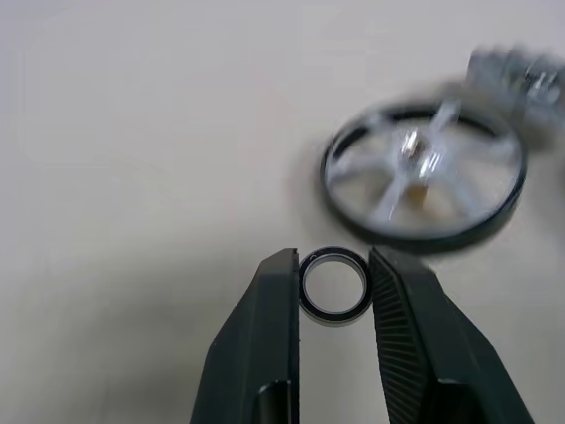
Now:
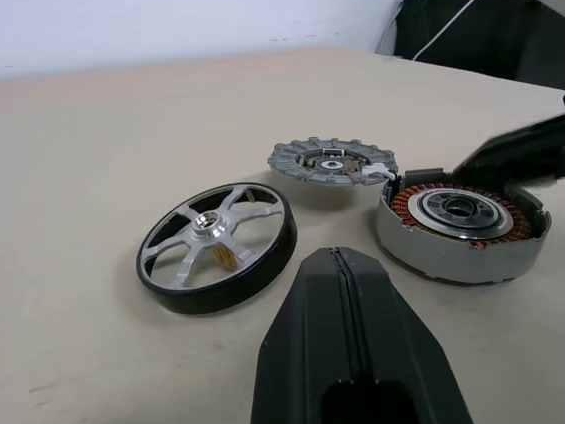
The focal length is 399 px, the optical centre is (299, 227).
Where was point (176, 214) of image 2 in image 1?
[365, 121]
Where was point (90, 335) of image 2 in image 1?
[275, 254]
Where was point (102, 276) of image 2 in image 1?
[277, 183]
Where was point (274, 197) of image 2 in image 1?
[496, 129]
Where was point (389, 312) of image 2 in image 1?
on the gripper
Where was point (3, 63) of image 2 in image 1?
out of view
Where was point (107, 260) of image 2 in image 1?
[280, 163]
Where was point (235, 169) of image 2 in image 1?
[409, 72]
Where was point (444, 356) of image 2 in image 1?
on the gripper
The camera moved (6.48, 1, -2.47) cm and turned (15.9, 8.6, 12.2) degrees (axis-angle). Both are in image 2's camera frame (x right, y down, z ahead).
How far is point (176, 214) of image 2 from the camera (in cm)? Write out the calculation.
Same point in image 1: (365, 121)
Lens distortion: small
Without the rotation = (365, 121) rotated by (-15.9, -8.6, -12.2) degrees = (292, 229)
Parallax in x = 292 - 176 = 116 px
Pixels from centre = 292 - 299 = -7 px
Depth = (focal length * move right - pixels from centre * move ahead) / parallax = (399 * 6.48 - (-7) * (-2.47)) / 116 = (2585.52 - 17.29) / 116 = 2568.23 / 116 = 22.1 cm
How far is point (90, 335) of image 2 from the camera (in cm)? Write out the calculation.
Same point in image 1: (275, 254)
Lens distortion: small
Without the rotation = (275, 254) rotated by (-15.9, -8.6, -12.2) degrees = (230, 383)
Parallax in x = 230 - 90 = 140 px
Pixels from centre = 230 - 299 = -69 px
Depth = (focal length * move right - pixels from centre * move ahead) / parallax = (399 * 6.48 - (-69) * (-2.47)) / 140 = (2585.52 - 170.43) / 140 = 2415.09 / 140 = 17.3 cm
